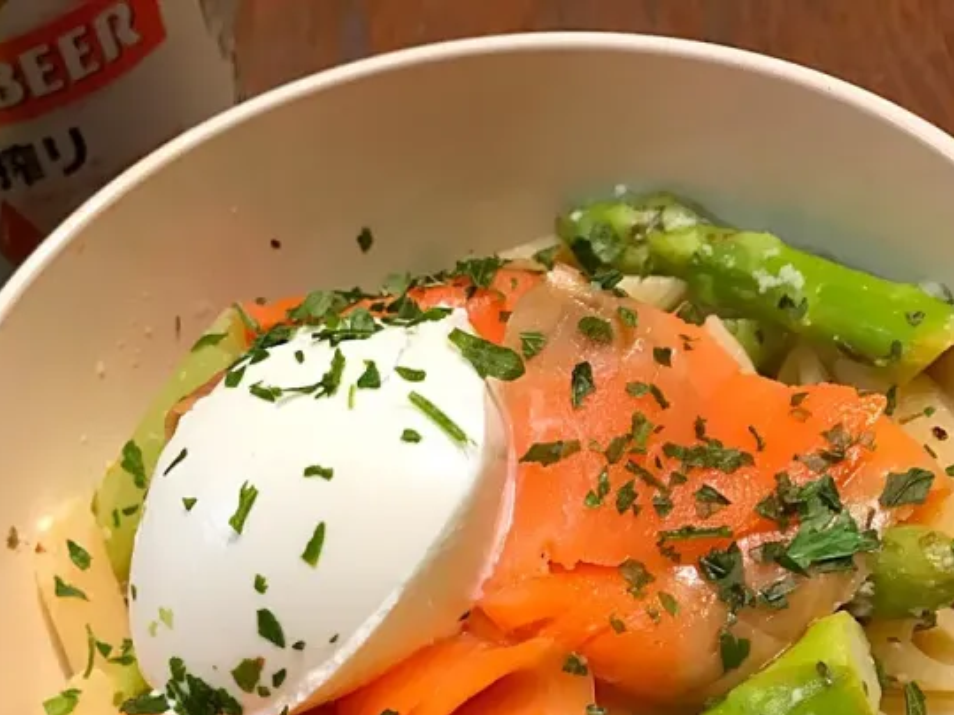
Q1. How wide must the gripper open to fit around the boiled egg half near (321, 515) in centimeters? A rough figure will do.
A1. 4 centimeters

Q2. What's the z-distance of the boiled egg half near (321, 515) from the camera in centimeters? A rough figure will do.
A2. 27 centimeters

